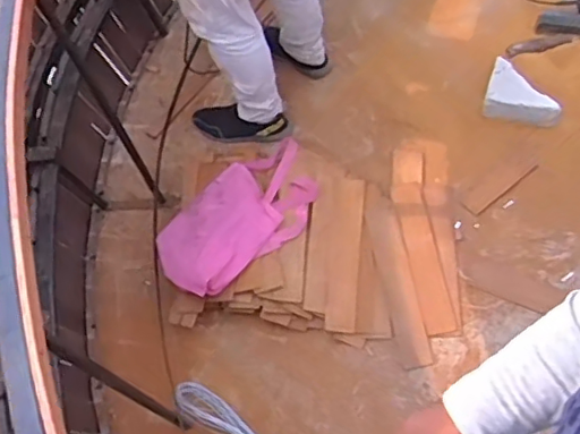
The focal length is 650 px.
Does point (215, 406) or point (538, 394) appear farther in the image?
point (215, 406)

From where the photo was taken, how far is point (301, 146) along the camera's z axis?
1696mm

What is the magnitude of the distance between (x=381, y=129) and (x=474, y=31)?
1.507 feet

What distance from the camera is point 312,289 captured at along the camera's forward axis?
1535 mm

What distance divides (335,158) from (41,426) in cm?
114.4

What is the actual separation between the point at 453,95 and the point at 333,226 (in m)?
0.58

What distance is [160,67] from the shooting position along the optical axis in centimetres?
189.3

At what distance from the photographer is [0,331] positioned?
0.76 meters

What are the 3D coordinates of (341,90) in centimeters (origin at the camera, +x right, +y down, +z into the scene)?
(14.6, -36.0, 183.8)

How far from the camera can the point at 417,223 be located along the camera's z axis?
1.67 m

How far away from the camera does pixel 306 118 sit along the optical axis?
5.787ft

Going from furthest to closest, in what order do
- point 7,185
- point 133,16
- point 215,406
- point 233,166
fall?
point 133,16 > point 233,166 > point 215,406 > point 7,185

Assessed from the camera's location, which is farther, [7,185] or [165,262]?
[165,262]

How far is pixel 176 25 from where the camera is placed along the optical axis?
193.9 cm

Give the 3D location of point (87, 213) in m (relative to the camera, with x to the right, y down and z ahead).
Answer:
(-0.506, -0.009, 1.654)

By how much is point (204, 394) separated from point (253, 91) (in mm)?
723

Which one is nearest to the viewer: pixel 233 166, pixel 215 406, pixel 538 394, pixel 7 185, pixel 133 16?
pixel 538 394

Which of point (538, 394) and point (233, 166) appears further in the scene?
point (233, 166)

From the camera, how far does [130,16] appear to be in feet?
5.98

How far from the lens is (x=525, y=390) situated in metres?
0.50

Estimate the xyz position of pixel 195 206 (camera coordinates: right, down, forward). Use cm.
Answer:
(-22.5, -2.5, 156.3)

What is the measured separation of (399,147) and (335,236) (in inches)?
13.55

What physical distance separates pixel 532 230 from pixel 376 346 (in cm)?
51.2
